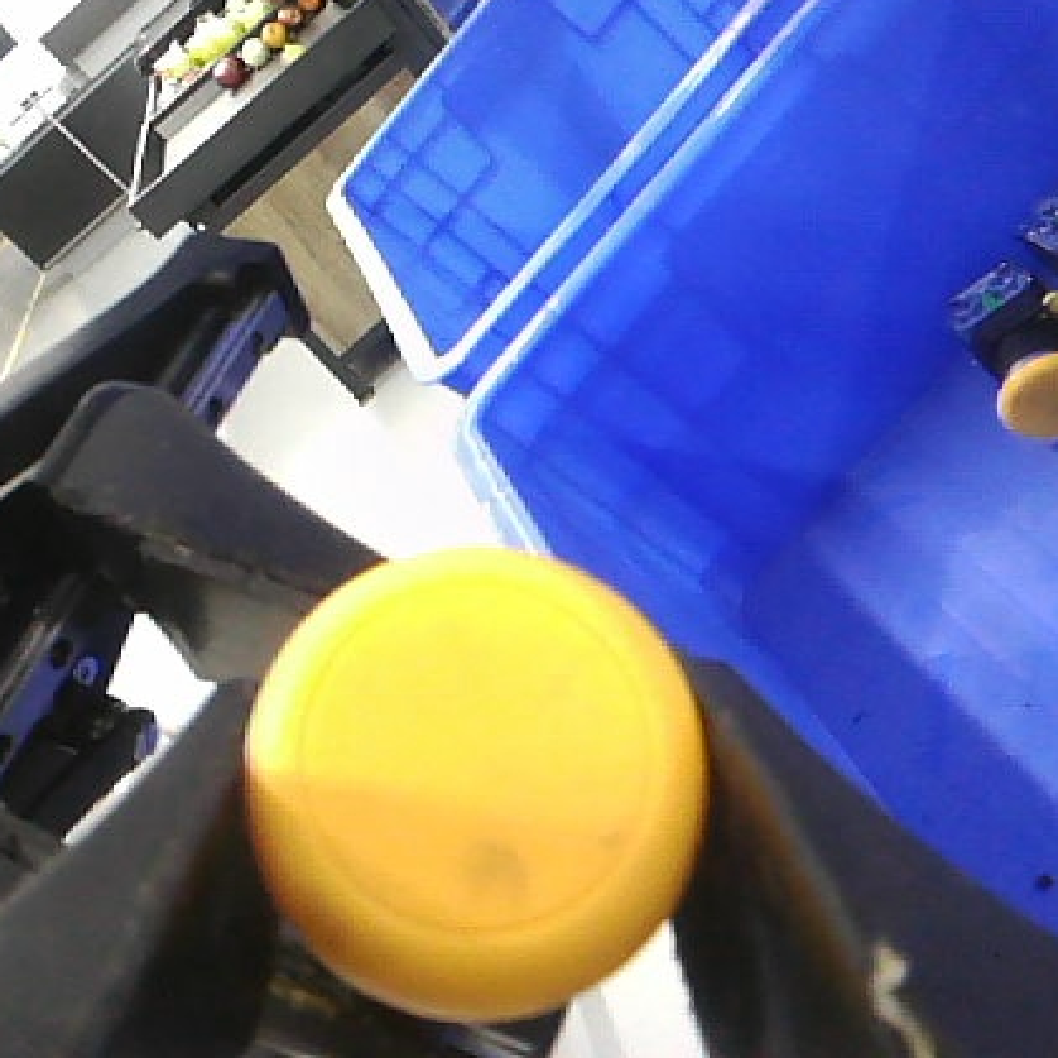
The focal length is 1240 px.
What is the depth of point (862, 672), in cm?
48.4
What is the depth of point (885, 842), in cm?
8.2
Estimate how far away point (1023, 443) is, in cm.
48.8
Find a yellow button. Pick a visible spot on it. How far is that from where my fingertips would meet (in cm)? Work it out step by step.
Where the fingertips would meet: pixel (481, 764), depth ≈ 11.7 cm
Yellow button: pixel (478, 784), depth ≈ 9.4 cm
Forward = object depth − fingertip depth = 9.4 − 11.7 = -2.3 cm
Right of the fingertips ≈ -0.1 cm
Down from the fingertips ≈ -0.5 cm
Distance = √(forward² + right² + down²) = √((-2.3)² + (-0.1)² + (-0.5)²) = 2.4 cm
